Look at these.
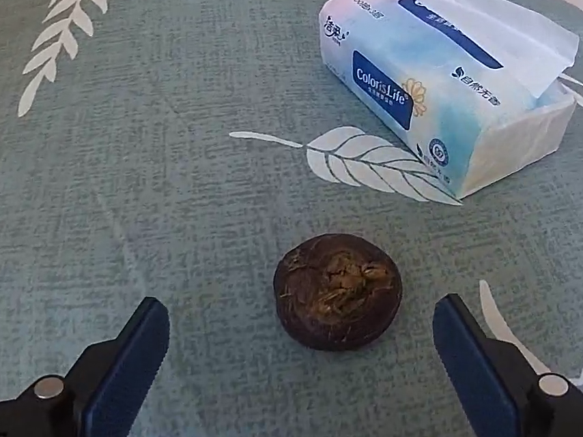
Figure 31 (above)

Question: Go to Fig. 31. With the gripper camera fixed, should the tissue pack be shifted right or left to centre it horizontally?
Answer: left

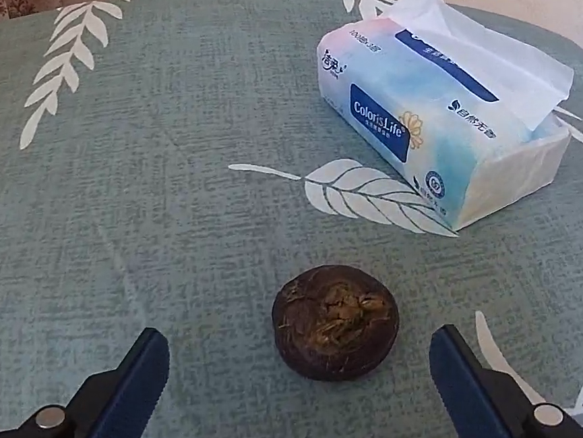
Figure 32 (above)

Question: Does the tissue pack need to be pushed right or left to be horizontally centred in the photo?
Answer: left

